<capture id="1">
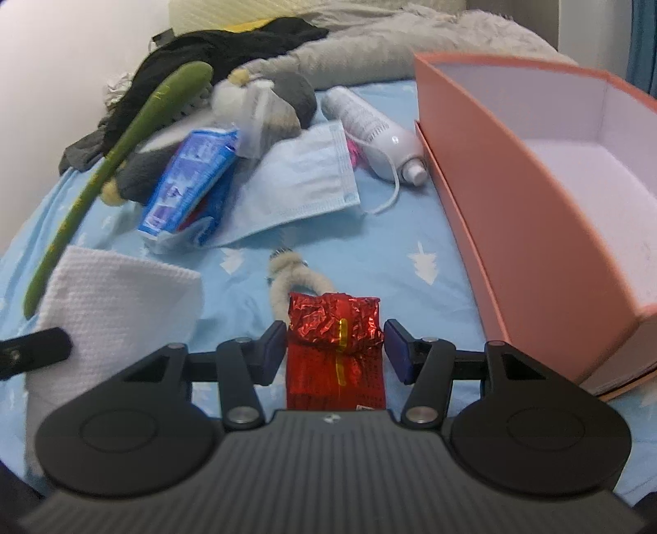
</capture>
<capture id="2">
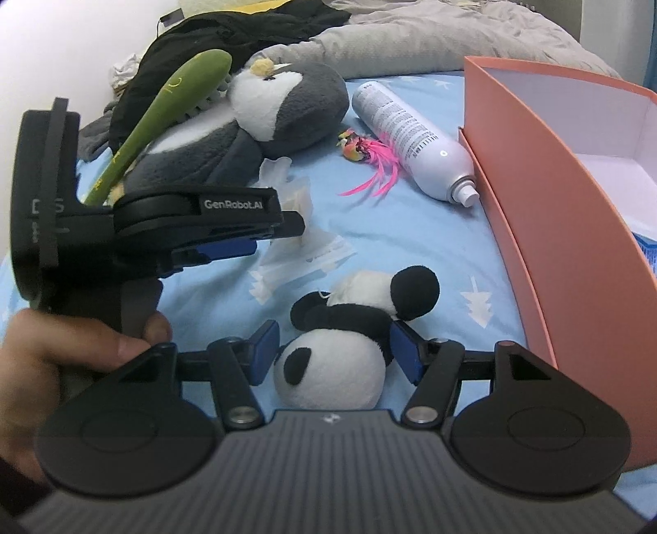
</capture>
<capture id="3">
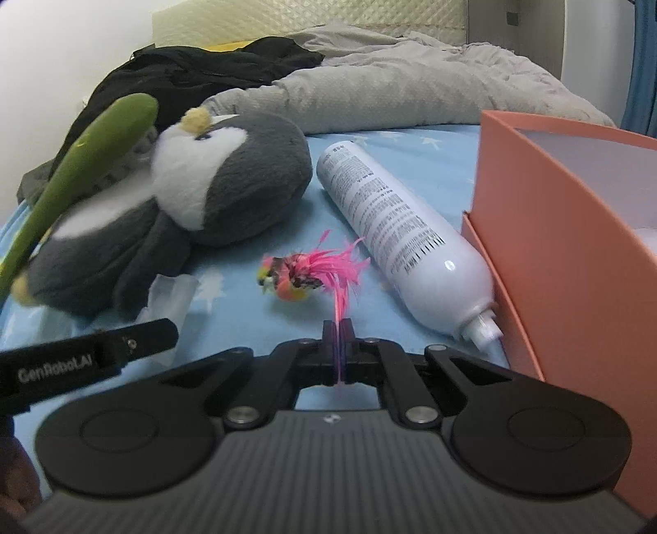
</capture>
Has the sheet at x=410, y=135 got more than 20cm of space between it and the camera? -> Yes.
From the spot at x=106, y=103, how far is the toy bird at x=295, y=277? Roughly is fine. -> About 44cm.
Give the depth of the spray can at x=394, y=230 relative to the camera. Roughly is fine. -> About 20cm.
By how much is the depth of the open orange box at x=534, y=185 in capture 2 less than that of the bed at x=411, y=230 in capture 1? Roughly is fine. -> 10cm.
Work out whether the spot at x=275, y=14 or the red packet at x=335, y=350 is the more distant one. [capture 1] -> The spot at x=275, y=14.
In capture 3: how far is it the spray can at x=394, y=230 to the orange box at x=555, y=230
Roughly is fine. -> About 10cm.
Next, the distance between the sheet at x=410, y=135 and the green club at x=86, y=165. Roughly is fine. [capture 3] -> About 40cm.
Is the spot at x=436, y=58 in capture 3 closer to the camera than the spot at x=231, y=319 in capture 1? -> No.
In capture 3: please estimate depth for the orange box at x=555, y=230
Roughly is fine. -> About 11cm.
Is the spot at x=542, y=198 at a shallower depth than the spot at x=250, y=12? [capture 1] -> Yes.
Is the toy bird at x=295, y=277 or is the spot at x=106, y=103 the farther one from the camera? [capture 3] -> The spot at x=106, y=103.
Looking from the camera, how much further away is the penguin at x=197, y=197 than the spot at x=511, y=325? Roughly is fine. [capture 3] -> About 5cm.
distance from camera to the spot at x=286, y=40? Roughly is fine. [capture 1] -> About 56cm.
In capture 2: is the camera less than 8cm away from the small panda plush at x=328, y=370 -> No.
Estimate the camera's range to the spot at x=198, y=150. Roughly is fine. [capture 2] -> About 29cm.
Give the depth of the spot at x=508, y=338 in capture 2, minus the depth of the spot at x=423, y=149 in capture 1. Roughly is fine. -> -11cm.
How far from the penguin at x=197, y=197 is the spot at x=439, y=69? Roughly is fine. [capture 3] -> About 41cm.
